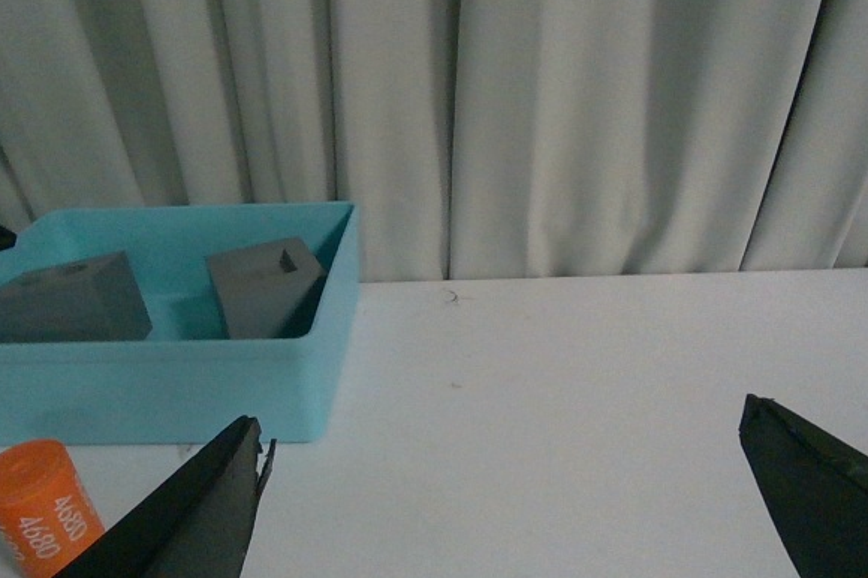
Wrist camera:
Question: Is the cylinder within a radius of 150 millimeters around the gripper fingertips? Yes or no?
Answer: No.

